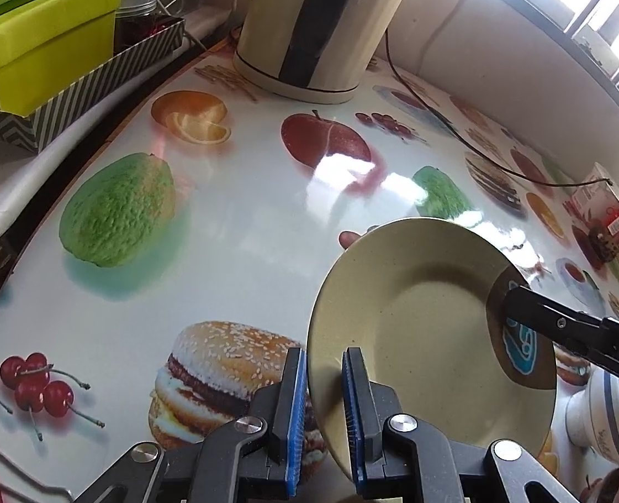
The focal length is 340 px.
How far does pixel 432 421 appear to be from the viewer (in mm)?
132

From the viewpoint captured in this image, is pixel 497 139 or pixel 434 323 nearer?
pixel 434 323

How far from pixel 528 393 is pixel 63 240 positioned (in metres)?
0.277

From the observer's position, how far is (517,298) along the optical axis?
0.512ft

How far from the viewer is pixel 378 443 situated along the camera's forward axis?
69 mm

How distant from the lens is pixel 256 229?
212mm

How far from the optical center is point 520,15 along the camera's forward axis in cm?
35.7

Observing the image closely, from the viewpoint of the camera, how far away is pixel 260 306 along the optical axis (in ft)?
0.607

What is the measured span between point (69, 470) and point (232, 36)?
17.98 inches

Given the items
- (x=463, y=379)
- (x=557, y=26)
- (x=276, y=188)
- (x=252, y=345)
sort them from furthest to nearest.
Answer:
(x=557, y=26), (x=276, y=188), (x=252, y=345), (x=463, y=379)

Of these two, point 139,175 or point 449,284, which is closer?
point 449,284

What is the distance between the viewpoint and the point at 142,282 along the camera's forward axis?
169 millimetres

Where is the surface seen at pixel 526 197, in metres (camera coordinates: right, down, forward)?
(0.291, -0.078, 0.387)

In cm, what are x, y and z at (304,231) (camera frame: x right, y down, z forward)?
(-0.3, -1.3, 22.3)

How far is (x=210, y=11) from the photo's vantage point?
0.409m

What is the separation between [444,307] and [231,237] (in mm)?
128

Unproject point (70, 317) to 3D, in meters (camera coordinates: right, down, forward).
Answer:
(-0.127, 0.033, 0.144)

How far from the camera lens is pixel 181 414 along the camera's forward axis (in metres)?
0.141

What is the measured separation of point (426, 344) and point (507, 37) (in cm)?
52.9

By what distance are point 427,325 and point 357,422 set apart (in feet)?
0.282

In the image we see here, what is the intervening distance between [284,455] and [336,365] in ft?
0.181

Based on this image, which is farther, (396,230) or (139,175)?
(139,175)

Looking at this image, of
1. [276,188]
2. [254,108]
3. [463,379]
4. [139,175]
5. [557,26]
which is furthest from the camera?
[557,26]
